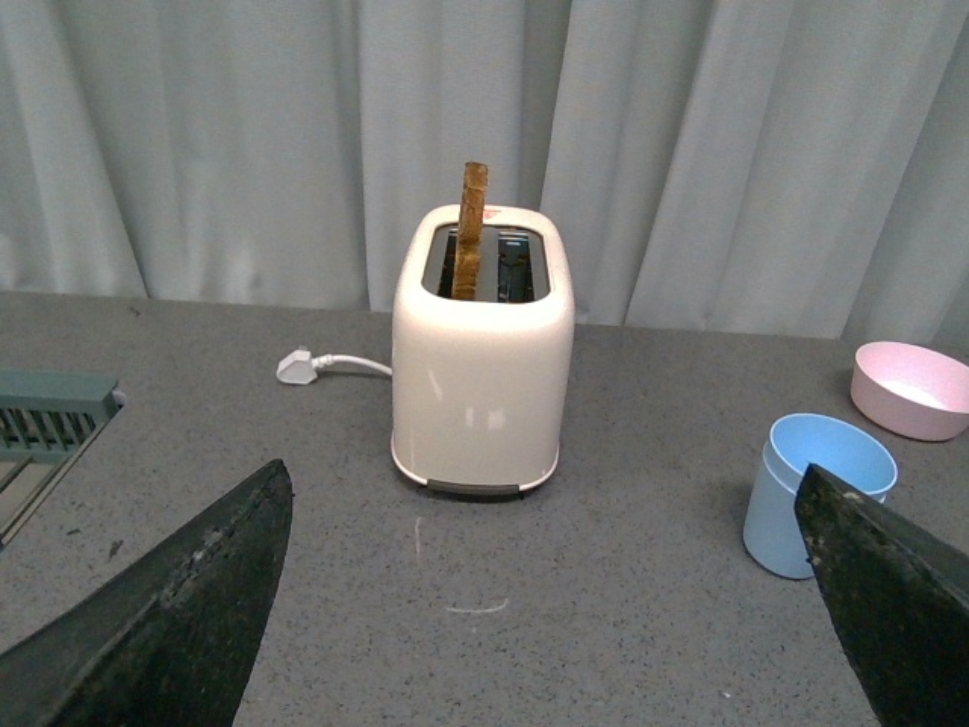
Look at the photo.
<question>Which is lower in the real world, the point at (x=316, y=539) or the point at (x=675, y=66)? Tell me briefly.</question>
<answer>It's the point at (x=316, y=539).</answer>
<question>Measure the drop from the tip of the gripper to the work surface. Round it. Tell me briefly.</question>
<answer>I'd estimate 11 in.</answer>
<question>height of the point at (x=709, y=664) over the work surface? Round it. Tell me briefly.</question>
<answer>Its height is 0 in.</answer>
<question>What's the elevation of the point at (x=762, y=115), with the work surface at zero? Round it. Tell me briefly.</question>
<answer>It's 10 in up.</answer>
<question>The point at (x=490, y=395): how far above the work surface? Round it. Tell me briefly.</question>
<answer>Its height is 4 in.</answer>
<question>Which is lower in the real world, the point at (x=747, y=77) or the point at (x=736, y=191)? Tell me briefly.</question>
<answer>The point at (x=736, y=191) is lower.</answer>
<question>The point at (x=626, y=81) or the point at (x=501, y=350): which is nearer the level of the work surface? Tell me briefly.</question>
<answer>The point at (x=501, y=350) is lower.</answer>
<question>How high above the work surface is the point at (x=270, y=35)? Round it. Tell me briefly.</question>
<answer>Its height is 11 in.</answer>
